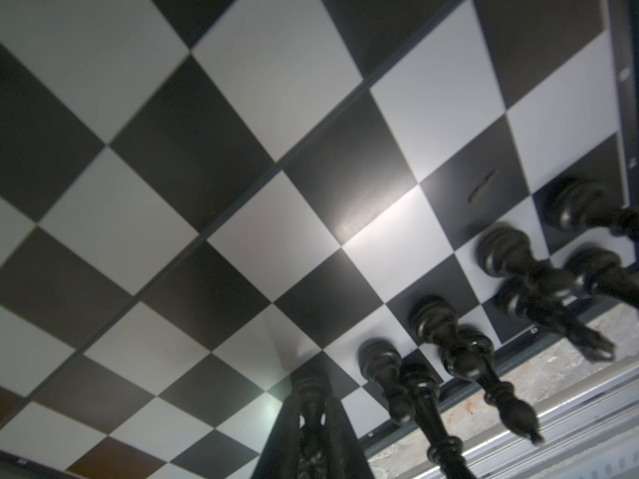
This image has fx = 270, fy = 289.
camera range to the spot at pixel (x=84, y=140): 60 millimetres
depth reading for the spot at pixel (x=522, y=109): 76 millimetres
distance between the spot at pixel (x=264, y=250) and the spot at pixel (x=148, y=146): 37 millimetres
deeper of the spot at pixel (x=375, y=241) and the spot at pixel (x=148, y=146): The spot at pixel (x=375, y=241)
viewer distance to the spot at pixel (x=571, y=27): 71 millimetres
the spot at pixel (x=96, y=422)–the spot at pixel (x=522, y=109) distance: 166 millimetres
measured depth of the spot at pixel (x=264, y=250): 78 millimetres
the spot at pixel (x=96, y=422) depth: 91 millimetres
